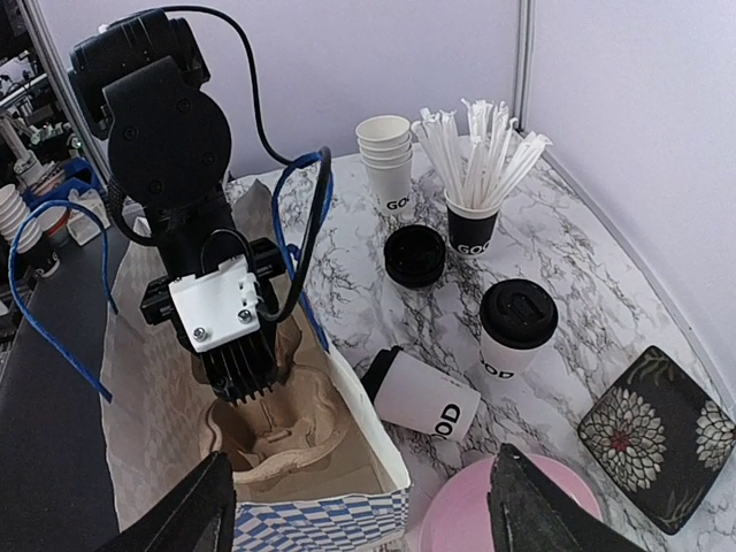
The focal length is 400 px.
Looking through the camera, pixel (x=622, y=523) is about 32 cm away.
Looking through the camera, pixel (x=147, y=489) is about 18 cm away.
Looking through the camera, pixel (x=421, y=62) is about 79 cm away.
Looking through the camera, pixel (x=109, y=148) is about 14 cm away.
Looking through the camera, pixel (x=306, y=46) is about 72 cm away.
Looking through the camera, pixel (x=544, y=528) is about 6 cm away.
